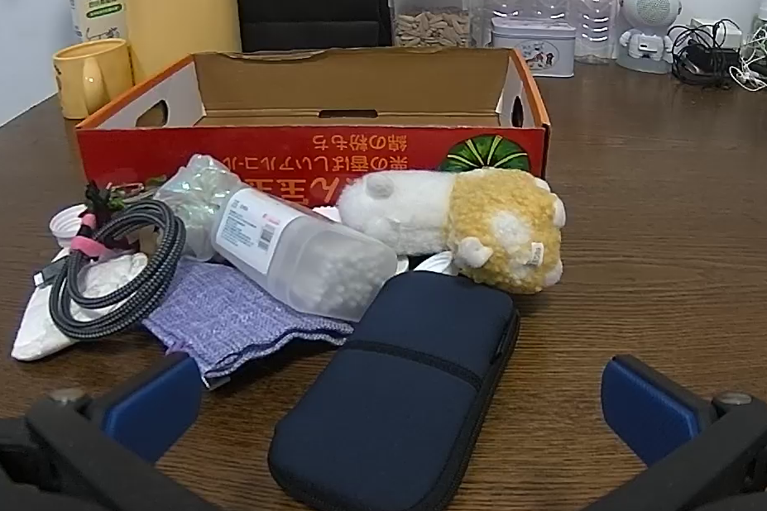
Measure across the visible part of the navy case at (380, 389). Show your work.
Real span: about 6.7 cm
Endpoints: (325, 368), (479, 428)
Apparent span = sqrt((479 - 325)^2 + (428 - 368)^2) = 165 px
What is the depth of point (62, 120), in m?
0.641
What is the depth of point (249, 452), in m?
0.237
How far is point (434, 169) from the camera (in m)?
0.382
